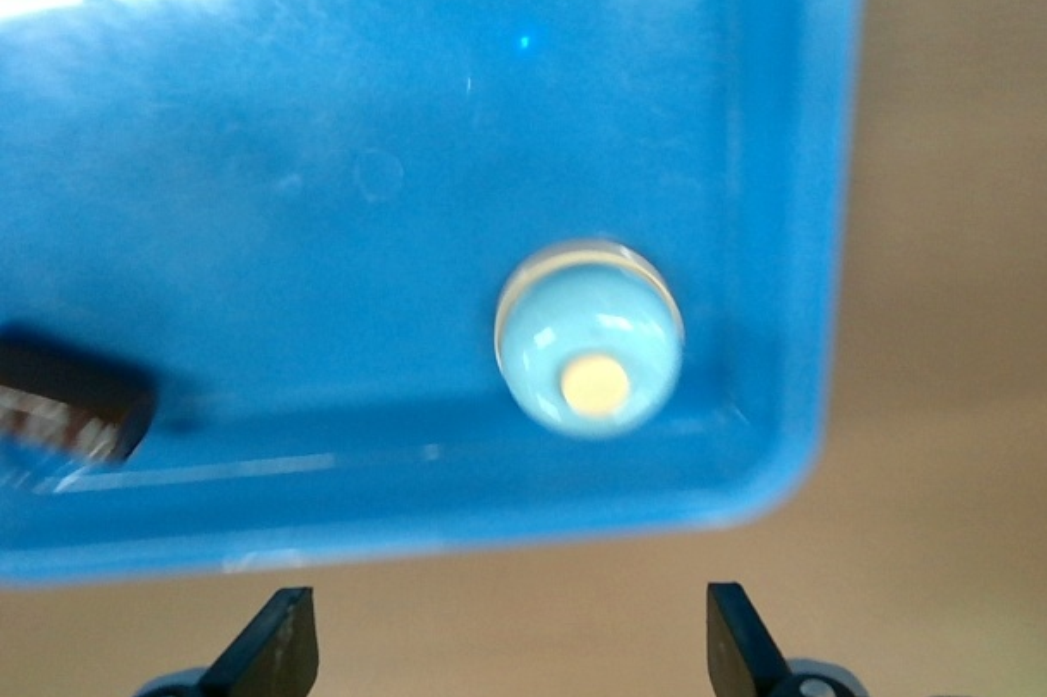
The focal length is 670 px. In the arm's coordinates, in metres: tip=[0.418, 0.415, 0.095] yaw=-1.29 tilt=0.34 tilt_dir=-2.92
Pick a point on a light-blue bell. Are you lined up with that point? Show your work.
Light-blue bell: at (588, 336)
Where the gripper would land: (528, 398)
Error right in the image ~ 0.021 m
Error up in the image ~ 0.043 m
Image right, in the arm's axes = (cos(yaw), sin(yaw)) = (cos(-1.29), sin(-1.29)) = (0.277, -0.961)
Image up, in the arm's axes = (-sin(yaw), cos(yaw)) = (0.961, 0.277)
Move = error right * image right + error up * image up = 0.021 * (0.277, -0.961) + 0.043 * (0.961, 0.277) = (0.047, -0.008) m
Goal = tip + move = (0.418, 0.415) + (0.047, -0.008) = (0.465, 0.407) m
Length of the move = sqrt(0.047**2 + (-0.008)**2) = 0.048 m
Lined up (within 0.02 m)? 0.048 >= 0.02, so no
